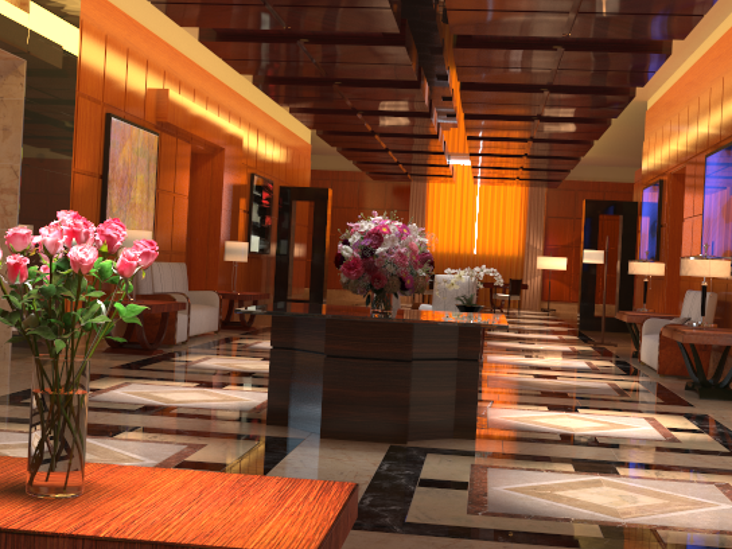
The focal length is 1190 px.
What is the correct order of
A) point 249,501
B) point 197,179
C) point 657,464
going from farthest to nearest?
1. point 197,179
2. point 657,464
3. point 249,501

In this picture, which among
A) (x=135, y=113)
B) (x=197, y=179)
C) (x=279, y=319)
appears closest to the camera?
(x=279, y=319)

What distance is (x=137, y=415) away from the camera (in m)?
7.66

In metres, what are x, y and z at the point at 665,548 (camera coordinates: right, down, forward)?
(1.17, 1.07, 4.73)

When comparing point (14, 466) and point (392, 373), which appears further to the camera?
point (392, 373)

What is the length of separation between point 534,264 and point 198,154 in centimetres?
1743

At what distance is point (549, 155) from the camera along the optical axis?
22641mm

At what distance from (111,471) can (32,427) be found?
37 cm

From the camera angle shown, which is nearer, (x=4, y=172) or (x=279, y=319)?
(x=279, y=319)

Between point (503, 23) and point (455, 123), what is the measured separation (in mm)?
14866

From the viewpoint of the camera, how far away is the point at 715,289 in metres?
13.8

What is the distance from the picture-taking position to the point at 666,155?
18197mm

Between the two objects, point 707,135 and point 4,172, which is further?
point 707,135

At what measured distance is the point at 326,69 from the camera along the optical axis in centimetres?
1378

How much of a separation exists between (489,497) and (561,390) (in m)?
5.39

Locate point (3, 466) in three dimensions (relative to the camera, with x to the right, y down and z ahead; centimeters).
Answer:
(-85, 45, 277)

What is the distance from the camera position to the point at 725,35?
14079 millimetres

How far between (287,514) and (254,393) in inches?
271

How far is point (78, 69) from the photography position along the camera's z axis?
12245 mm

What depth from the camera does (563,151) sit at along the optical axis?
21.8m

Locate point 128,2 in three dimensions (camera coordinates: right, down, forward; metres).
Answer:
(-2.80, -3.21, 13.92)

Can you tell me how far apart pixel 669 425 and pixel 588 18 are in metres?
3.73

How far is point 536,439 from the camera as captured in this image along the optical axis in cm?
759
